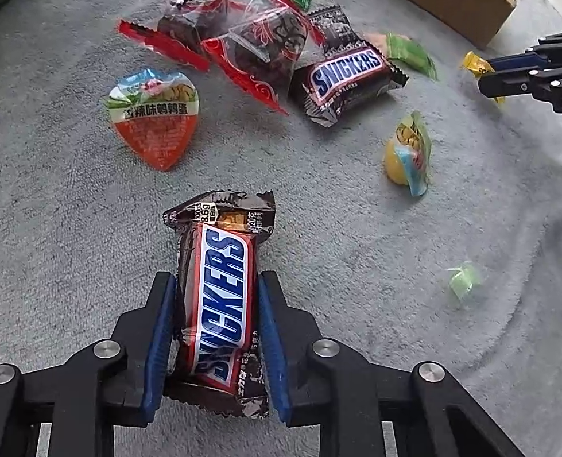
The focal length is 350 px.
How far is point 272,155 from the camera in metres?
0.165

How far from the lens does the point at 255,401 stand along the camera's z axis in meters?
0.093

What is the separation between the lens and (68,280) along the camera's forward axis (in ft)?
0.392

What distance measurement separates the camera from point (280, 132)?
0.561 ft

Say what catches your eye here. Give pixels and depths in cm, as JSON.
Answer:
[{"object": "heart-shaped orange cup", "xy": [157, 122], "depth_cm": 13.9}]

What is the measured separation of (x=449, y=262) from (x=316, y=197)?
0.081m

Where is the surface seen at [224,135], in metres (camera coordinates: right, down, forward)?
(-0.026, -0.044, 0.162)

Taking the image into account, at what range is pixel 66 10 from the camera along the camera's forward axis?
16.6 centimetres

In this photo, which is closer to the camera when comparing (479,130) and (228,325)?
(228,325)

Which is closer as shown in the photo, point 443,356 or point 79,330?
point 79,330

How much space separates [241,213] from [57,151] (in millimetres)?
94

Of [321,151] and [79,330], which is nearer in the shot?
[79,330]

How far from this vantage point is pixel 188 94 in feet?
0.486

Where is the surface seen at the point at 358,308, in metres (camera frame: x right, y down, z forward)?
(0.035, 0.035, 0.150)

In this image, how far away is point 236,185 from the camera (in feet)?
0.506

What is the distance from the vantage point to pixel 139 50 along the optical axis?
0.168m

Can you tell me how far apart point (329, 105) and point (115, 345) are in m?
0.148

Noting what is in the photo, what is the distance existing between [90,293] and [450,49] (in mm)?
318
